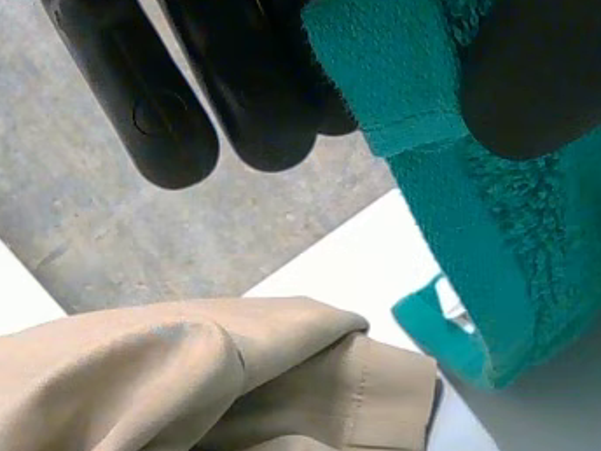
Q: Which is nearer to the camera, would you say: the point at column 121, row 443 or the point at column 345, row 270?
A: The point at column 121, row 443, by the look of it.
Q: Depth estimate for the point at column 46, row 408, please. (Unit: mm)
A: About 213 mm.
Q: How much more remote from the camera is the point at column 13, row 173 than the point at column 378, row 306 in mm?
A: by 178 mm
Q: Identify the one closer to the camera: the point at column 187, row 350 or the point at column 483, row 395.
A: Going with the point at column 187, row 350.
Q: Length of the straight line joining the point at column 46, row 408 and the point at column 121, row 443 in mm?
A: About 43 mm, straight-line.
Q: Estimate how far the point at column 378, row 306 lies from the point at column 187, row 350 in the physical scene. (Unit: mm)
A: Roughly 241 mm.
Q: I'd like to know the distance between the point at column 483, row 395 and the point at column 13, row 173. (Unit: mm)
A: Estimated: 487 mm.
